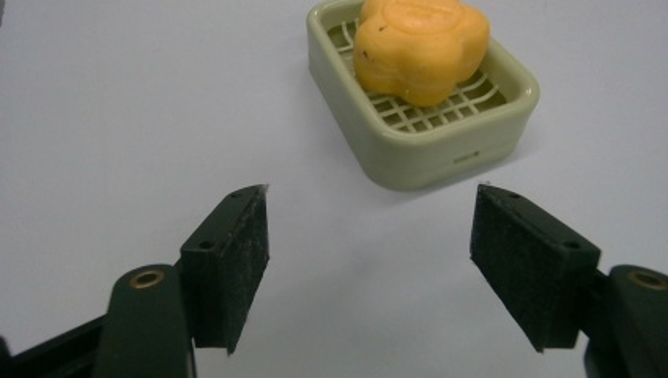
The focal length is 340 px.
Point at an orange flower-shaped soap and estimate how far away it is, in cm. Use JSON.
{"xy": [421, 44], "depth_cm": 14.7}
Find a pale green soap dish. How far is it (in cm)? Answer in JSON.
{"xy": [440, 145], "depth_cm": 14.5}
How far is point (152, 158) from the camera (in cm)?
18.3
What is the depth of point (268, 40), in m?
0.238
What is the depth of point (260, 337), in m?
0.131
